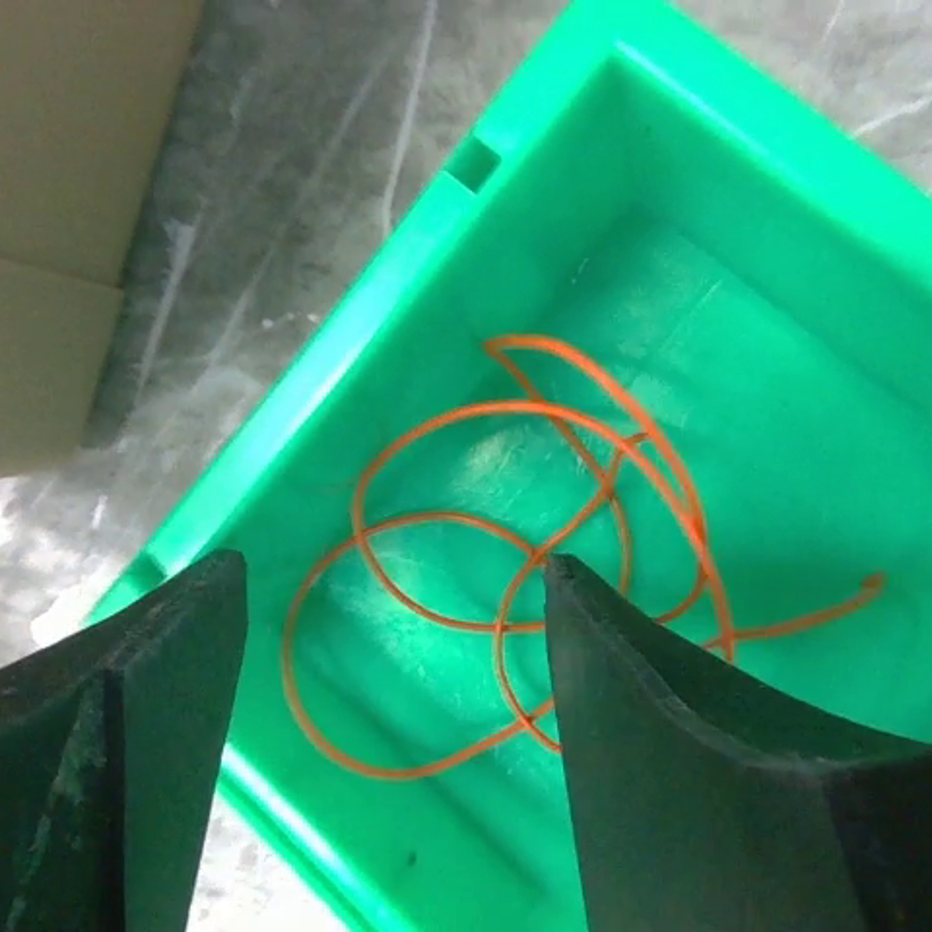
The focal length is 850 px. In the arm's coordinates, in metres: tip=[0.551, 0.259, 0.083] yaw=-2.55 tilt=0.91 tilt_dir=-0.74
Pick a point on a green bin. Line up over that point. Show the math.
Green bin: pixel (830, 185)
Where the gripper would land: (475, 537)
Offset right in the image: about 0.069 m
Offset up in the image: about 0.058 m
Image right, in the arm's axes = (cos(yaw), sin(yaw)) = (cos(-2.55), sin(-2.55)) = (-0.830, -0.558)
Image up, in the arm's axes = (-sin(yaw), cos(yaw)) = (0.558, -0.830)
Move = offset right * image right + offset up * image up = 0.069 * (-0.830, -0.558) + 0.058 * (0.558, -0.830) = (-0.025, -0.087) m
New position = tip + move = (0.551, 0.259) + (-0.025, -0.087) = (0.526, 0.172) m
Distance to move = sqrt((-0.025)^2 + (-0.087)^2) = 0.091 m
Lined up to begin with (within 0.02 m)? 0.091 >= 0.02, so no
